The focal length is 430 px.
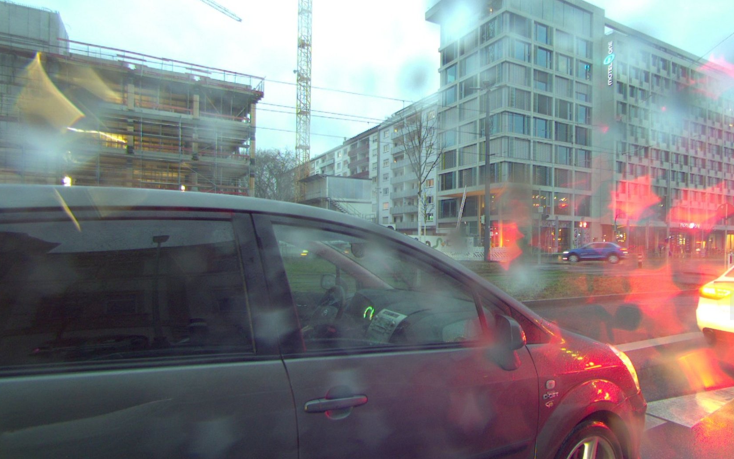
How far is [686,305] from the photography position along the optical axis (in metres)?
5.57

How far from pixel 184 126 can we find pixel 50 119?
9915 millimetres

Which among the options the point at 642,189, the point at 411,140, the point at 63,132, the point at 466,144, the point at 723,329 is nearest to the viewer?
the point at 723,329

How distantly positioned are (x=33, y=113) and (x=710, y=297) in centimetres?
4588

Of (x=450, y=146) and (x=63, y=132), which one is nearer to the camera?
(x=63, y=132)

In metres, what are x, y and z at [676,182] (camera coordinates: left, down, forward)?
(-51.05, -7.43, 69.44)

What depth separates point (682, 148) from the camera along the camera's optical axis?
7033 centimetres

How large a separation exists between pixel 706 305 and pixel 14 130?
150 ft

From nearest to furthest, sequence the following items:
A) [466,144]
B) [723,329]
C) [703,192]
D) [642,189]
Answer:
[723,329], [466,144], [642,189], [703,192]

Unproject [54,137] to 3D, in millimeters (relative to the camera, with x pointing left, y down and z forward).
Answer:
(26075, -7338, 37657)

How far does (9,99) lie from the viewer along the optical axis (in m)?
36.4

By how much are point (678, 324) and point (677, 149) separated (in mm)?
80799

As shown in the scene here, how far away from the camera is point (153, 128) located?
4575 cm

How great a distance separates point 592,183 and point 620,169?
15.5ft

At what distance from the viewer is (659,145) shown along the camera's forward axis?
67.3m

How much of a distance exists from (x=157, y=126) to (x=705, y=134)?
8613 cm

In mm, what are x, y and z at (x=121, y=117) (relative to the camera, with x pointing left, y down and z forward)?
(22778, -10044, 41660)

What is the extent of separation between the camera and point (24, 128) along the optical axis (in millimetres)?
36771

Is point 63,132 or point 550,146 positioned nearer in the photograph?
point 63,132

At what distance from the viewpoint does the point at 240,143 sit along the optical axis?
43227 mm

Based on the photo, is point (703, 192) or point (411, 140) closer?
point (411, 140)

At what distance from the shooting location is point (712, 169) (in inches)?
2952

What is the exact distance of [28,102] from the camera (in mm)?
36976
